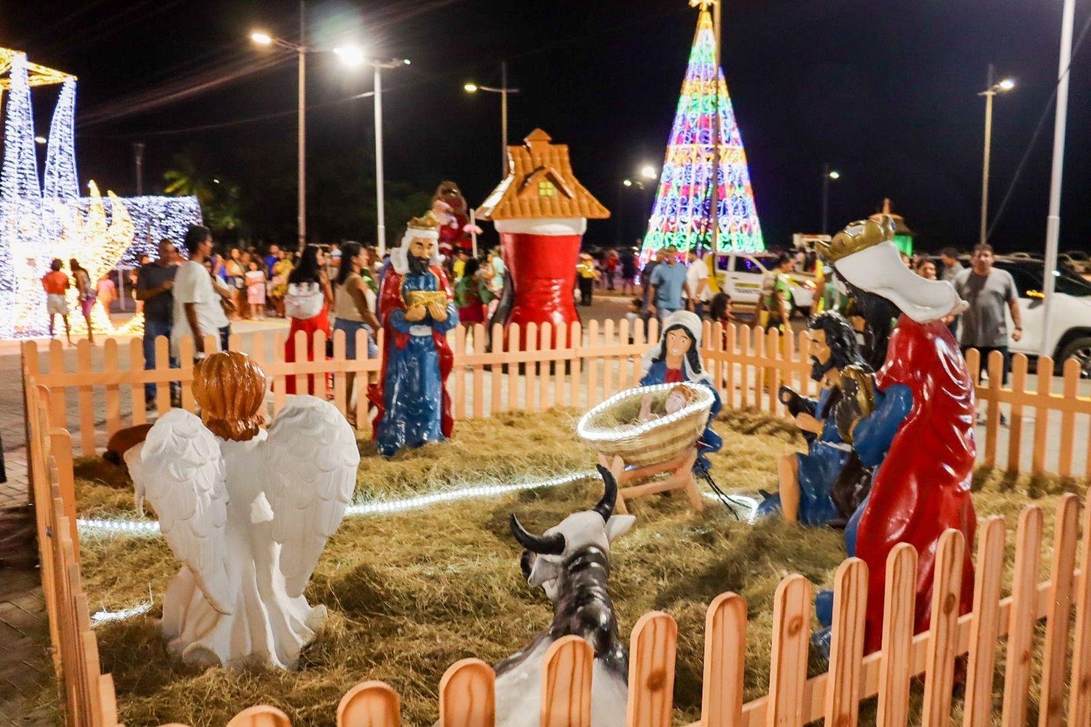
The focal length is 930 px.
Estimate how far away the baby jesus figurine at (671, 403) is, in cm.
602.7
